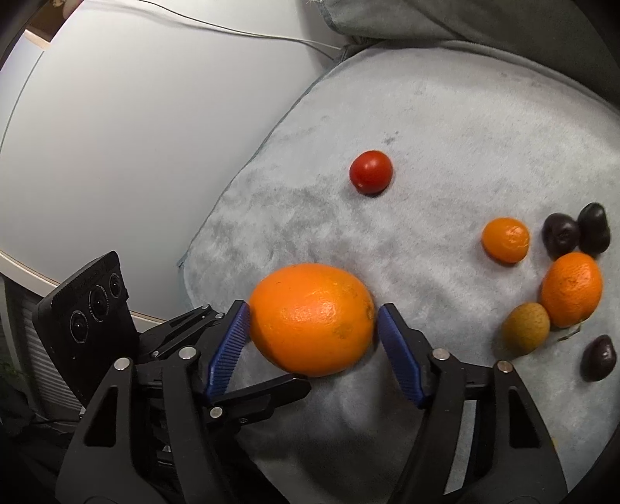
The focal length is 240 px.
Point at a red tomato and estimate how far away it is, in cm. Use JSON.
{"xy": [370, 171], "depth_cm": 15.6}
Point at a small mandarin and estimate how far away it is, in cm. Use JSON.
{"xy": [505, 239], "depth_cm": 9.0}
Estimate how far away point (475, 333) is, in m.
0.095
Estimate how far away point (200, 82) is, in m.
0.230
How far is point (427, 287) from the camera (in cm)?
12.1
